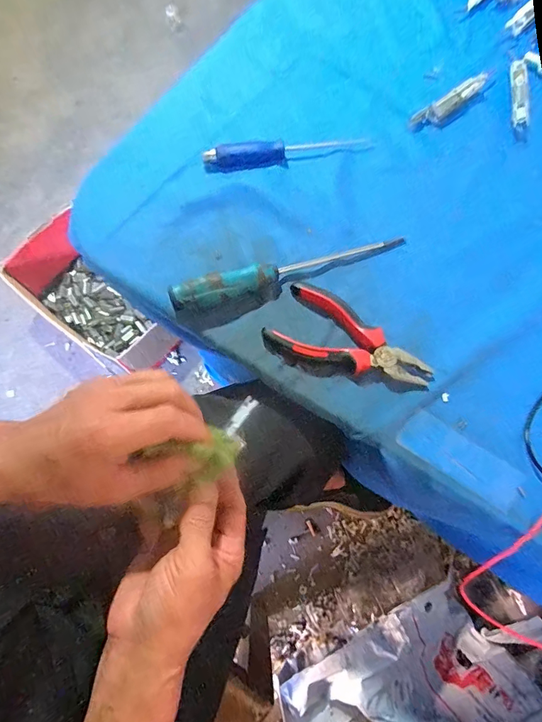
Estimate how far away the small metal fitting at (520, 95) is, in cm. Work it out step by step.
Edges: (518, 59), (521, 133)
Actual size across the line of sight ≈ 8.8 cm
Apparent size = √((521 − 518)² + (133 − 59)²) = 74 px
Focal length ≈ 390 px
Depth = focal length × actual size ÷ apparent size = 390 × 8.8 ÷ 74 = 46.4 cm
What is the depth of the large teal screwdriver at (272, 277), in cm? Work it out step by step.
Edges: (171, 302), (404, 241)
Actual size across the line of sight ≈ 24.1 cm
Apparent size = √((404 − 171)² + (302 − 241)²) = 241 px
Depth = focal length × actual size ÷ apparent size = 390 × 24.1 ÷ 241 = 39.0 cm
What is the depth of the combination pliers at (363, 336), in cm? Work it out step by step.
Edges: (290, 286), (433, 378)
Actual size across the line of sight ≈ 16.4 cm
Apparent size = √((433 − 290)² + (378 − 286)²) = 170 px
Depth = focal length × actual size ÷ apparent size = 390 × 16.4 ÷ 170 = 37.6 cm
